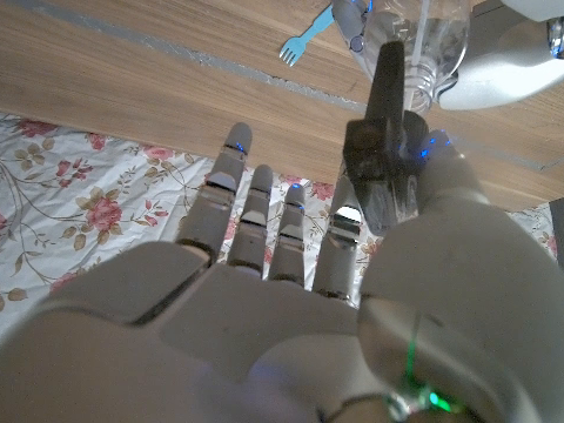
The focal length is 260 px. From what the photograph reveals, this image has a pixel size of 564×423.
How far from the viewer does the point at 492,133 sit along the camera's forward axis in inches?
16.82

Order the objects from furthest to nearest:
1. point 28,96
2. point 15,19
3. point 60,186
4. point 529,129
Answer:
point 60,186
point 28,96
point 529,129
point 15,19

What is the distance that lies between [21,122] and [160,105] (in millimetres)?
288

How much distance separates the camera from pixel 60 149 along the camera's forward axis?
562 mm

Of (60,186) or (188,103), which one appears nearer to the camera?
(188,103)

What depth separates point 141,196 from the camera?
56.2 centimetres

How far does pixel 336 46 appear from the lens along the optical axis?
0.33 m

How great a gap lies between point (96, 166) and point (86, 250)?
5.95 inches

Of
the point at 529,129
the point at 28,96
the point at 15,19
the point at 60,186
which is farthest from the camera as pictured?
the point at 60,186

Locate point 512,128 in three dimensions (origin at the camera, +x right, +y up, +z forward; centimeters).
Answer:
(40.7, 13.5, 41.1)

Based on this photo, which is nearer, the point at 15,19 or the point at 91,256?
the point at 15,19

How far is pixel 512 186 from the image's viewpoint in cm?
58.5

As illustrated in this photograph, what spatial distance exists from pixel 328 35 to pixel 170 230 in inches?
16.84

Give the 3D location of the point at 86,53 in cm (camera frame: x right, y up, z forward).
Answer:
(-25.1, 19.0, 39.5)

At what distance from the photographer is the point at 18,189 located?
1.739ft

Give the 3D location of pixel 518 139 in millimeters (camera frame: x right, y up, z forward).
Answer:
(442, 125, 433)

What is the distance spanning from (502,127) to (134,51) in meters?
0.57

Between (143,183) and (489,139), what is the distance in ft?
2.21

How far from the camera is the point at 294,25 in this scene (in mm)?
313

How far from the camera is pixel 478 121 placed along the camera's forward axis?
1.341 ft

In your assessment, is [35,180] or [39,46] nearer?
[39,46]

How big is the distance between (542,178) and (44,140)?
104.5 cm

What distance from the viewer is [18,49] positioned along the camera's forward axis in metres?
0.41
